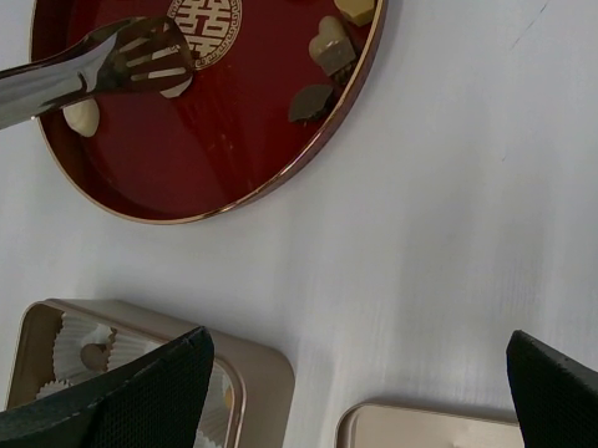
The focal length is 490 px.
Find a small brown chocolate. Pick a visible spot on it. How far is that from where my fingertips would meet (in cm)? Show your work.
Where the fingertips would meet: pixel (357, 342), depth ~ 14.9 cm
Small brown chocolate: pixel (313, 102), depth ~ 30.0 cm
Forward = object depth - fingertip depth = 30.0 - 14.9 = 15.1 cm
Right of the fingertips ~ -3.0 cm
Down from the fingertips ~ -12.9 cm
Distance = sqrt(forward**2 + right**2 + down**2) = sqrt(15.1**2 + (-3.0)**2 + (-12.9)**2) = 20.1 cm
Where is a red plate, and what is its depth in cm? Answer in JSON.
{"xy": [186, 158], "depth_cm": 34.8}
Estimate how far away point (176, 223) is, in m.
0.32
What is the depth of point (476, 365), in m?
0.27
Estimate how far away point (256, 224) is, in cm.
32.9
